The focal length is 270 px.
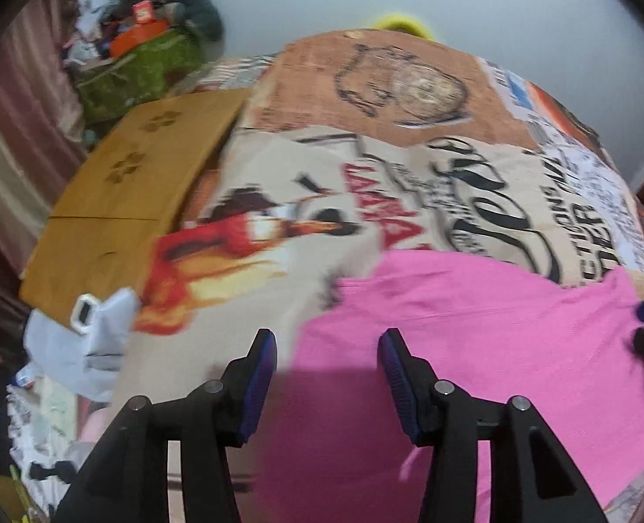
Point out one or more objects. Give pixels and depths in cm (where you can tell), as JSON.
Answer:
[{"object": "white bag", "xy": [78, 340]}, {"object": "pink garment", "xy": [480, 336], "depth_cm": 11.2}, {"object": "printed bedspread", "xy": [372, 170], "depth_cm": 28.1}]

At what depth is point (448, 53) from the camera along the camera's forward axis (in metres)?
0.40

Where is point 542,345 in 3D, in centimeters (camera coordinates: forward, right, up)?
(10.5, 12.0, -4.5)

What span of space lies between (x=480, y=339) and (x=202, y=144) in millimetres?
407

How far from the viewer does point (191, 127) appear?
0.38 m

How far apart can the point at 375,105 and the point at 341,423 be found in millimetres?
387

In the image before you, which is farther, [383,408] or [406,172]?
[406,172]

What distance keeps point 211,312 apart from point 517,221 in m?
0.24

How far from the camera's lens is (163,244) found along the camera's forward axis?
6.71 inches

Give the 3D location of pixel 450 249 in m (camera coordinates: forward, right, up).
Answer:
(0.162, 0.084, 0.009)

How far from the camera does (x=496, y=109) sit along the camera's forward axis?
1.012ft

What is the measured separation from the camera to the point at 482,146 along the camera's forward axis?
0.26 meters

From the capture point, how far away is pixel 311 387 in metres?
0.11

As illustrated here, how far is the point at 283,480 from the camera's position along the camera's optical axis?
87 mm

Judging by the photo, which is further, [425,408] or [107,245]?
[107,245]

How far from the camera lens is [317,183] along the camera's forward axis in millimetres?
260

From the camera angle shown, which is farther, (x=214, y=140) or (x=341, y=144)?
(x=214, y=140)

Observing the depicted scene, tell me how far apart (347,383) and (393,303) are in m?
0.04
